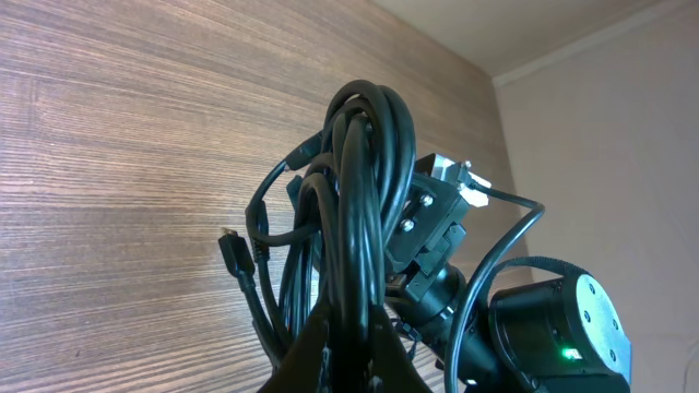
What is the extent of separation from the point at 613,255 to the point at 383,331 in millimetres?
881

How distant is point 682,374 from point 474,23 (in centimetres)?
78.8

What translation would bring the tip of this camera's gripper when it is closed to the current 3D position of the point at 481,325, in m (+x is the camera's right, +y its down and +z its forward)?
(0.094, 0.058, 0.156)

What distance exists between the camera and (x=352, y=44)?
563 mm

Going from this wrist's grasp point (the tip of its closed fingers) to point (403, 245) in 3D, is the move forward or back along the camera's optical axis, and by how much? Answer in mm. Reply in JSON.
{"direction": "forward", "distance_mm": 108}

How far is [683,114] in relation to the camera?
68.4 centimetres

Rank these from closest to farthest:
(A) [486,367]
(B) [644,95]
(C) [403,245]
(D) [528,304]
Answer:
(C) [403,245] → (D) [528,304] → (A) [486,367] → (B) [644,95]

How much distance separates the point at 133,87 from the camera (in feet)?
1.068

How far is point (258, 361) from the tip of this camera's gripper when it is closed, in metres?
0.299

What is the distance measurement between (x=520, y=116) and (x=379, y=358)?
3.203 feet

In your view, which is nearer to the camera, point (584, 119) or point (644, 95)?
point (644, 95)

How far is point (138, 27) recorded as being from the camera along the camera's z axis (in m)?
0.340

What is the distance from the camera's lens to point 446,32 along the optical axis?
0.746 meters

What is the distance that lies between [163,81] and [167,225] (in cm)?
14.3

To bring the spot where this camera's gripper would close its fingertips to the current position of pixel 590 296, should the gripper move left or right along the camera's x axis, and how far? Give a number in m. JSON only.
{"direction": "right", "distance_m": 0.149}

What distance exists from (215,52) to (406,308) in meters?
0.336

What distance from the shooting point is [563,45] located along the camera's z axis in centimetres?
83.7

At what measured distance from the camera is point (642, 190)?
72.2cm

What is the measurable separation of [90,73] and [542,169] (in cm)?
89.5

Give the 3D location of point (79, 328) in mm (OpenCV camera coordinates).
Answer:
(-203, 98, 262)

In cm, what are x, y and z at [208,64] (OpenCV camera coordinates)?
(-15.4, -14.4, 38.2)

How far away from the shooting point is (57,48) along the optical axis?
291 mm

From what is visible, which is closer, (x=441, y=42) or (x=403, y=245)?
(x=403, y=245)

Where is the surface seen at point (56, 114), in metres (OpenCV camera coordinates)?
(-0.236, -0.067, 0.281)

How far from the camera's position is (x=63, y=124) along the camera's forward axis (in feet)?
0.927

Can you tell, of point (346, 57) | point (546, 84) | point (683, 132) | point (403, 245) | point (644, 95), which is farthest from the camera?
point (546, 84)
